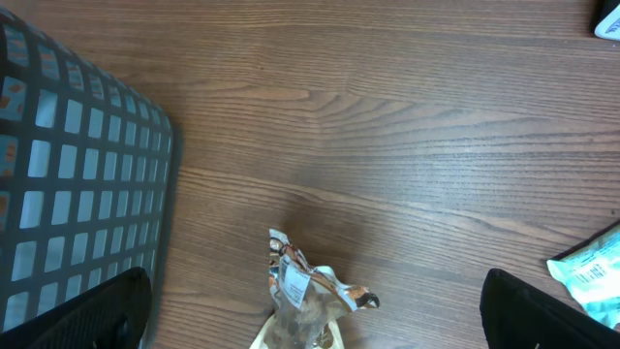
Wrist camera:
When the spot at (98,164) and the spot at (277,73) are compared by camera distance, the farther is the spot at (277,73).
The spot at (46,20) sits 49.4 centimetres from the camera.
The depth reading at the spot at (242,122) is 42.0 centimetres.
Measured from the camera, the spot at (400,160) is 37.9 centimetres away.
